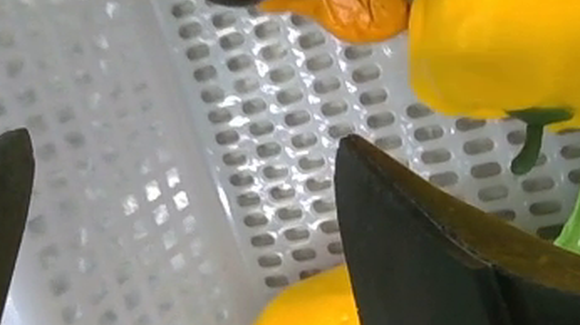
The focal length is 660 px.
Trimming one side off the image so that the white basket at (186, 121) stays in, which side goes, the left or right?
Answer: Right.
For someone behind the camera facing the same way, is the pepper at (548, 14) on their left-hand side?
Answer: No.
If the camera swivels sideways, in which direction, left or right, does the white basket at (186, 121) get centred before it is lost?
Answer: Left.
